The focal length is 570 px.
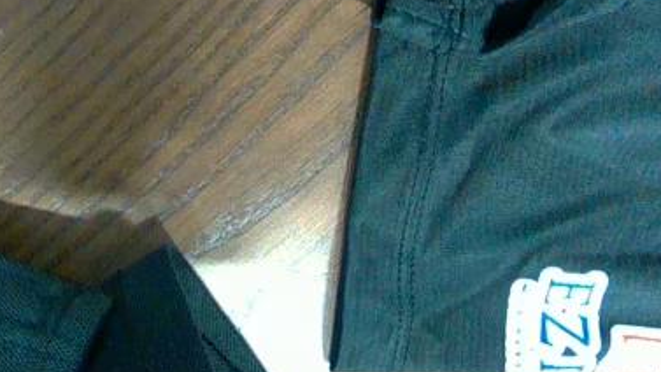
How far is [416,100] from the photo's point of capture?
153 mm

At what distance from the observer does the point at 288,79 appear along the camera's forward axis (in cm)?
14.8

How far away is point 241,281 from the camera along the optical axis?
15.2 cm

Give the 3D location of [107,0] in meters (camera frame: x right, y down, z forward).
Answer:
(-0.055, -0.046, 0.137)

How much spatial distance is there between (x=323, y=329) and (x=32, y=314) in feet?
0.257

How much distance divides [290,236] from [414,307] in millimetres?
39

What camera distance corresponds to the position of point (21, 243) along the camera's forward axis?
5.49 inches

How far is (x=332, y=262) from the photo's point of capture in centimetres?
15.7

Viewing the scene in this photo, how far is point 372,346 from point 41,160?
0.101 m

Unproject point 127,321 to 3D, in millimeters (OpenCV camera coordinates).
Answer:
(-52, 35, 139)

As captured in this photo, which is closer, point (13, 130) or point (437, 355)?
point (13, 130)

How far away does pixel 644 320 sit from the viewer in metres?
0.167

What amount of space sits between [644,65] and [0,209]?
0.170 metres

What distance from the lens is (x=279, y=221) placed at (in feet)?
0.500

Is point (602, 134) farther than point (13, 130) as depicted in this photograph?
Yes

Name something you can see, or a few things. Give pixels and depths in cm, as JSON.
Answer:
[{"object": "white label", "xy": [526, 327], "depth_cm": 16.6}]

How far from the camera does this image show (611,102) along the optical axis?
161mm
